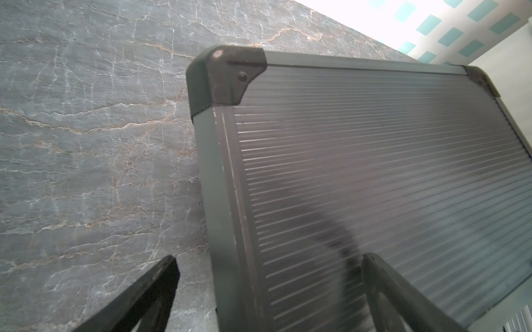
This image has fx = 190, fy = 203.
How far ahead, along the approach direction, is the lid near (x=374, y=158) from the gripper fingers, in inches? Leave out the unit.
2.0

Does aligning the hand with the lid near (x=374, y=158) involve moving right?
yep

